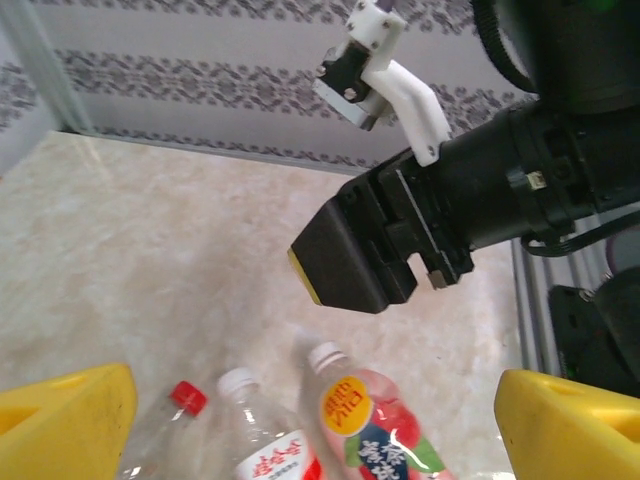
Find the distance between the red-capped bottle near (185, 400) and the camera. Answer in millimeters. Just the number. 316
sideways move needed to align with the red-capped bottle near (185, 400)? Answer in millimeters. left: 105
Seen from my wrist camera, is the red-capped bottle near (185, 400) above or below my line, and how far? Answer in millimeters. down: 181
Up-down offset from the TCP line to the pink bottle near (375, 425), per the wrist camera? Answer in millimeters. down: 168
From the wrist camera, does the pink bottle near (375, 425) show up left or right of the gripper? right
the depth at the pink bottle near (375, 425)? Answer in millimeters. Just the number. 281
